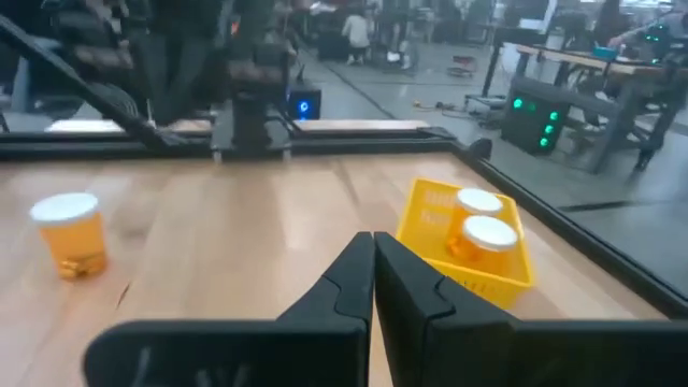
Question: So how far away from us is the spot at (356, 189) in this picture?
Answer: From the look of it, the spot at (356, 189) is 497 mm from the camera.

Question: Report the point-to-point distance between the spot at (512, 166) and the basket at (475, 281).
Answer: The spot at (512, 166) and the basket at (475, 281) are 3118 mm apart.

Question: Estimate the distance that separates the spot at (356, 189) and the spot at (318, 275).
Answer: Taking depth into account, the spot at (356, 189) and the spot at (318, 275) are 188 mm apart.

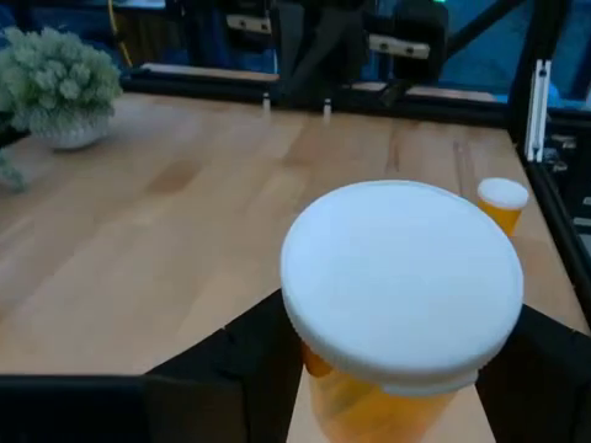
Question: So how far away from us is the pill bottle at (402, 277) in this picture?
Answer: From the look of it, the pill bottle at (402, 277) is 70 mm from the camera.

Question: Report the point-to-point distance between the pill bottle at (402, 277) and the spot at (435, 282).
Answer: The pill bottle at (402, 277) and the spot at (435, 282) are 6 mm apart.

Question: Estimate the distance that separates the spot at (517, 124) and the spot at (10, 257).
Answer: Taking depth into account, the spot at (517, 124) and the spot at (10, 257) are 682 mm apart.

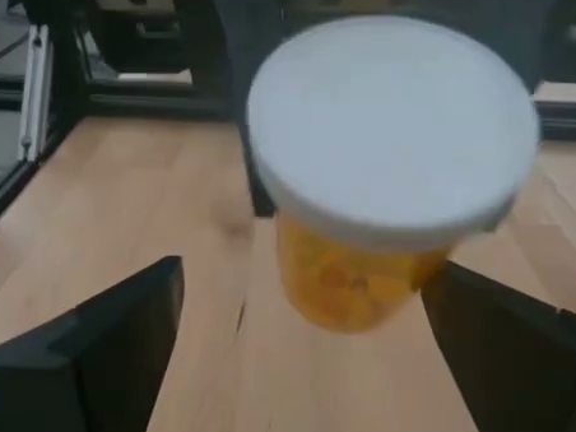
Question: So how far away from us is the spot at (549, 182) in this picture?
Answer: From the look of it, the spot at (549, 182) is 453 mm from the camera.

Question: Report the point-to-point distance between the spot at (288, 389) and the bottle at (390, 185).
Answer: The spot at (288, 389) and the bottle at (390, 185) are 231 mm apart.

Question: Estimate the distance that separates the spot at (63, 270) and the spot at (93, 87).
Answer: Taking depth into account, the spot at (63, 270) and the spot at (93, 87) are 290 mm apart.

